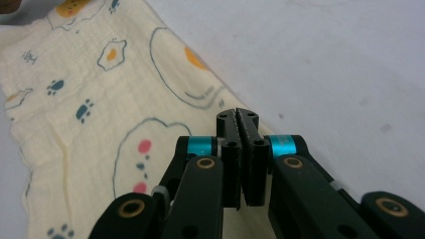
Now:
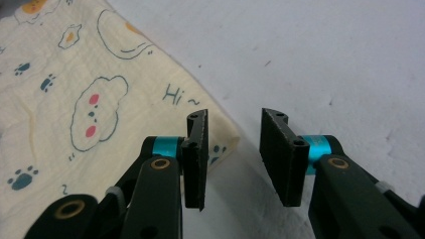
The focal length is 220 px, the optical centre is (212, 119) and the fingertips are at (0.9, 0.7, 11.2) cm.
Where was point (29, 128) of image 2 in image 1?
[63, 170]
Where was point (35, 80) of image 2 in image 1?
[70, 104]
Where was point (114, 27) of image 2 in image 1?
[173, 58]
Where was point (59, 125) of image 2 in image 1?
[99, 173]
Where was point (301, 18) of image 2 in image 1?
out of view
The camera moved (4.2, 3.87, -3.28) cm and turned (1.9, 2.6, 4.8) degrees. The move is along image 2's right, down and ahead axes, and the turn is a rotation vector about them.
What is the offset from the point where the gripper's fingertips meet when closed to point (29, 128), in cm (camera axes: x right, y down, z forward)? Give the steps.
Same point in image 1: (63, 170)
Lens distortion: small
With the camera's turn undone = (63, 170) rotated by (-1.9, -2.6, -4.8) degrees = (52, 193)
Shift in y = 193 - 128 = 65 px
Pixels from centre = 193 - 119 = 74 px
Depth = (focal length * move down - pixels from centre * move ahead) / shift = (220 * 3.87 - 74 * (-3.28)) / 65 = (851.4 - (-242.72)) / 65 = 1094.12 / 65 = 16.8 cm
Right of the camera = (x - centre x) * depth / focal length = (29 - 212) * 16.8 / 220 = -14.0 cm
Down from the camera = (y - centre y) * depth / focal length = (128 - 119) * 16.8 / 220 = 0.7 cm
From the fingertips = (right, down, depth) - fingertips = (-14.0, 0.7, 16.8) - (0.9, 0.7, 11.2) = (-14.9, 0.0, 5.6) cm
Between the fingers? no
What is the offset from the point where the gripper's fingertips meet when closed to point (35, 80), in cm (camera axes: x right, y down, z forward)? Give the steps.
Same point in image 1: (70, 104)
Lens distortion: small
With the camera's turn undone = (70, 104) rotated by (-1.9, -2.6, -4.8) degrees = (55, 124)
Shift in y = 124 - 80 = 44 px
Pixels from centre = 124 - 119 = 5 px
Depth = (focal length * move down - pixels from centre * move ahead) / shift = (220 * 3.87 - 5 * (-3.28)) / 44 = (851.4 - (-16.4)) / 44 = 867.8 / 44 = 19.7 cm
Right of the camera: about -16.0 cm
Down from the camera: about -3.6 cm
From the fingertips = (right, down, depth) - fingertips = (-16.0, -3.6, 19.7) - (0.9, 0.7, 11.2) = (-16.9, -4.3, 8.5) cm
Between the fingers? no
